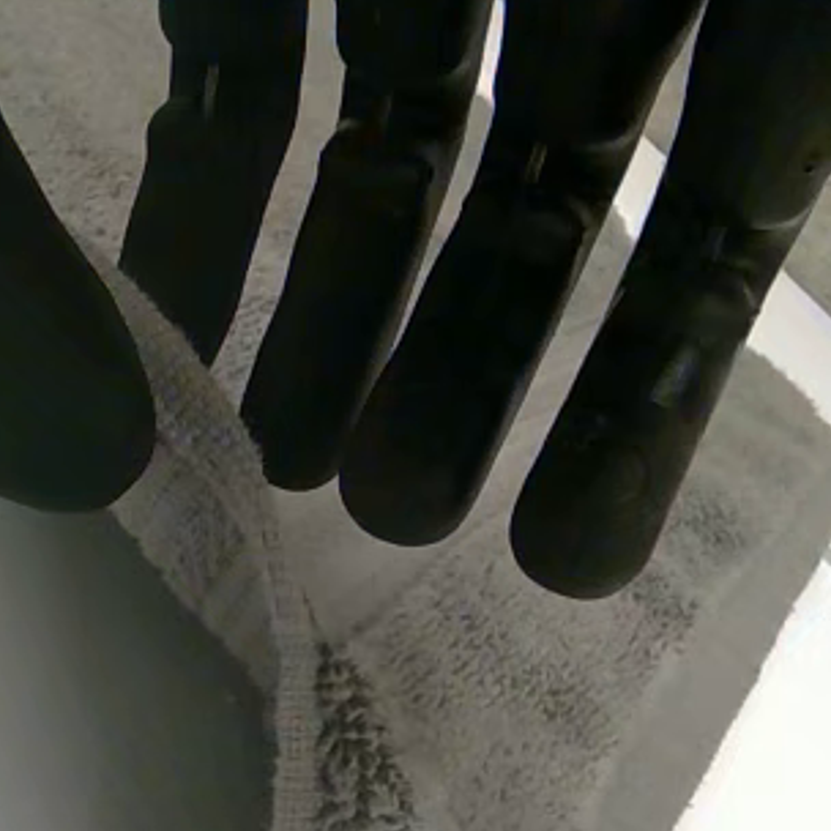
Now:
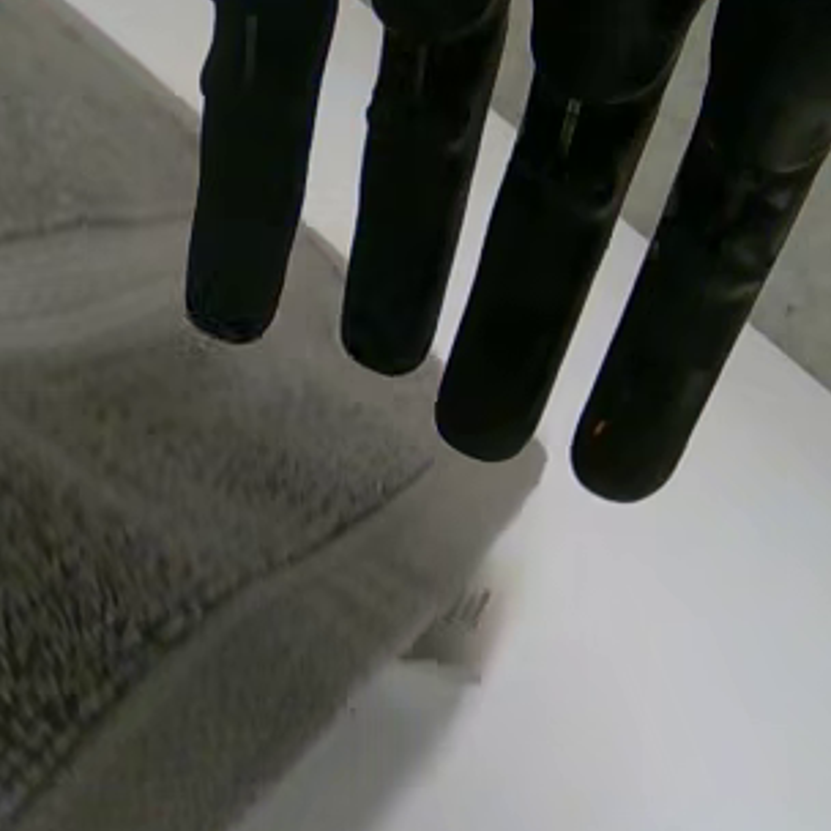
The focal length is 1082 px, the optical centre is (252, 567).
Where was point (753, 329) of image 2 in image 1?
out of view
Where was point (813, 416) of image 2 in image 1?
out of view
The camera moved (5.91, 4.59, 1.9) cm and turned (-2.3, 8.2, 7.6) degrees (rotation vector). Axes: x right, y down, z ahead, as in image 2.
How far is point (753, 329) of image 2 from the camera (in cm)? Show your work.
Match in image 1: out of view, so can't triangulate
Depth ≈ 58.5 cm
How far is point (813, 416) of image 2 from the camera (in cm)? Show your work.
Match in image 1: out of view, so can't triangulate
Depth ≈ 54.0 cm
